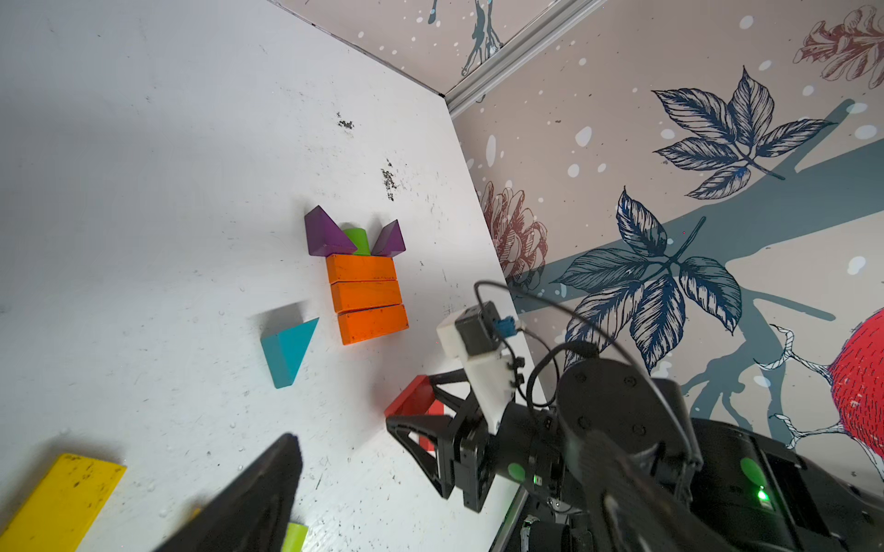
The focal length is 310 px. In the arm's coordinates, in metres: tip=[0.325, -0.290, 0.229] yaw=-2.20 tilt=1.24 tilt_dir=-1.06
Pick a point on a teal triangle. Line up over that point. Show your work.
Teal triangle: pixel (286, 348)
Spot straight below the gripper: (199, 464)
Offset right in the picture ≈ 0.024 m
Offset up in the picture ≈ 0.074 m
Picture right, in the arm's axes = (cos(yaw), sin(yaw)) = (cos(-2.20), sin(-2.20)) = (-0.589, -0.808)
Picture up, in the arm's axes = (-sin(yaw), cos(yaw)) = (0.808, -0.589)
Move = offset right * picture right + offset up * picture up = 0.024 * (-0.589, -0.808) + 0.074 * (0.808, -0.589) = (0.046, -0.063) m
New position = tip + move = (0.325, -0.290) + (0.046, -0.063) = (0.371, -0.353) m
Length of the move = sqrt(0.046^2 + (-0.063)^2) = 0.078 m
Lined up to begin with (within 0.02 m)? 0.078 >= 0.02, so no
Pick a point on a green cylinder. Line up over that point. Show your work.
Green cylinder: pixel (356, 239)
Spot straight below the gripper: (199, 464)
Offset right in the picture ≈ 0.076 m
Offset up in the picture ≈ 0.214 m
Picture right, in the arm's axes = (cos(yaw), sin(yaw)) = (cos(-2.20), sin(-2.20)) = (-0.589, -0.808)
Picture up, in the arm's axes = (-sin(yaw), cos(yaw)) = (0.808, -0.589)
Move = offset right * picture right + offset up * picture up = 0.076 * (-0.589, -0.808) + 0.214 * (0.808, -0.589) = (0.128, -0.187) m
New position = tip + move = (0.325, -0.290) + (0.128, -0.187) = (0.453, -0.477) m
Length of the move = sqrt(0.128^2 + (-0.187)^2) = 0.227 m
Lined up to begin with (within 0.02 m)? 0.227 >= 0.02, so no
